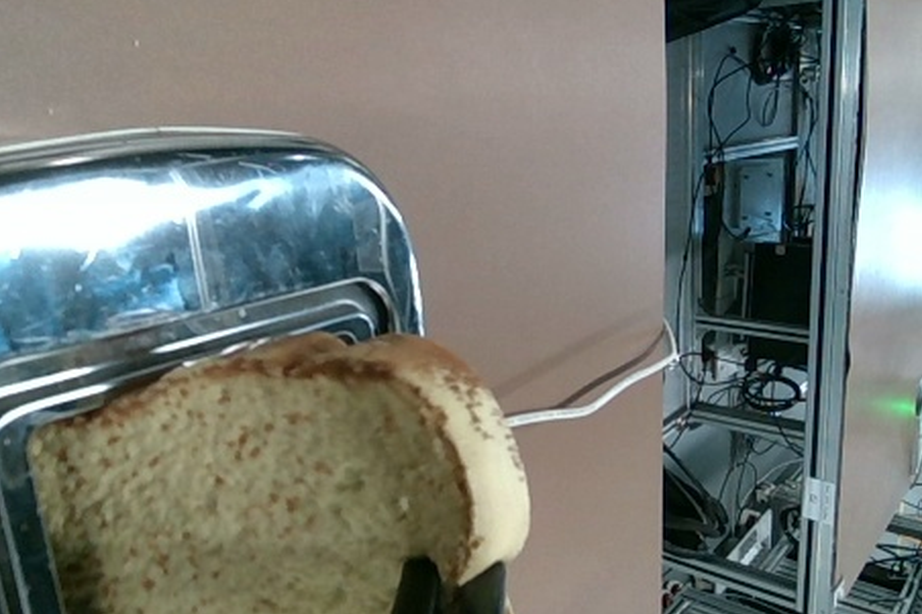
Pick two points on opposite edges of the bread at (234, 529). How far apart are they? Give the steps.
Real span ≈ 10.5 cm
Opposite edges: (59, 577), (518, 452)
Span in the image = √((518 − 59)² + (577 − 452)²) = 476 px
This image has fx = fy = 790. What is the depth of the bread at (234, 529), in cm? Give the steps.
Depth = focal length × real span ÷ span in the image = 790 × 10.5 ÷ 476 = 17.4 cm
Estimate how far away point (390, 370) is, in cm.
15.4
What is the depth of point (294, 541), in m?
0.159
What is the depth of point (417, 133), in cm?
48.4
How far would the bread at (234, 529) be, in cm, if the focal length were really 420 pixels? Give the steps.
Depth = focal length × real span ÷ span in the image = 420 × 10.5 ÷ 476 = 9.3 cm
